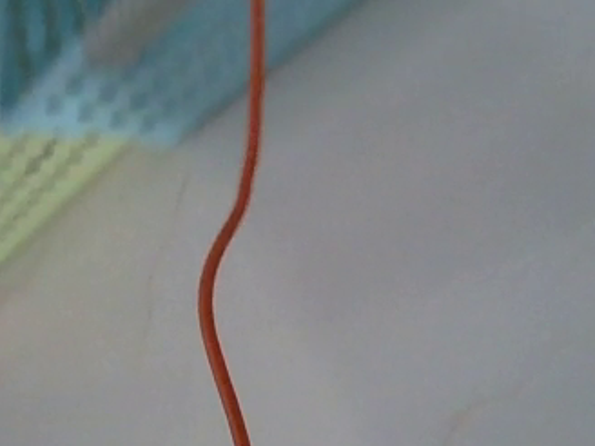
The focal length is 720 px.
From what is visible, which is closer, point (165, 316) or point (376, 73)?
point (376, 73)

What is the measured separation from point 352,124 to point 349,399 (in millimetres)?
99

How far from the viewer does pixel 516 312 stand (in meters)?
0.213

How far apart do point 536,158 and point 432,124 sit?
0.038 meters

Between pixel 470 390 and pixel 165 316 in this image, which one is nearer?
pixel 470 390

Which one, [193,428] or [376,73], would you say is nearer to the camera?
[376,73]

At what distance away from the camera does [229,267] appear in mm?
299

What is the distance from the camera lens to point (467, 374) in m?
0.221

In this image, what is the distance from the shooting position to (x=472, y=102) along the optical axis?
0.763ft

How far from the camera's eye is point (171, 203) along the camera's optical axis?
1.085ft

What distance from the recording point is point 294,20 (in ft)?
0.866

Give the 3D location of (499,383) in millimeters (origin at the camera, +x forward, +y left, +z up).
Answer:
(214, -60, -48)

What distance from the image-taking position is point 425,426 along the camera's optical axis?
22.8 cm

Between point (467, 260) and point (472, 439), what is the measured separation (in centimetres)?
5.5

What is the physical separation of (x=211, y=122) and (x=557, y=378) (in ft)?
0.600

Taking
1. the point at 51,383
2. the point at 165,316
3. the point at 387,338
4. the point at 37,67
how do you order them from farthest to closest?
1. the point at 51,383
2. the point at 165,316
3. the point at 37,67
4. the point at 387,338

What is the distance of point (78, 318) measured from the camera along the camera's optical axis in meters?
0.374

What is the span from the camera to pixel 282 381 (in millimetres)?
272

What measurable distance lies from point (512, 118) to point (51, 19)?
20.7 cm

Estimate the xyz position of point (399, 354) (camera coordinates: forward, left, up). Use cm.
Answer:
(23.8, -3.4, -4.4)

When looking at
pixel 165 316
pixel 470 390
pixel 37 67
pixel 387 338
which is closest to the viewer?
pixel 470 390

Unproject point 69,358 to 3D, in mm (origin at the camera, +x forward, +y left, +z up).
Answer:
(377, 124, -74)

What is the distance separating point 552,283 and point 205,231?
15.4cm
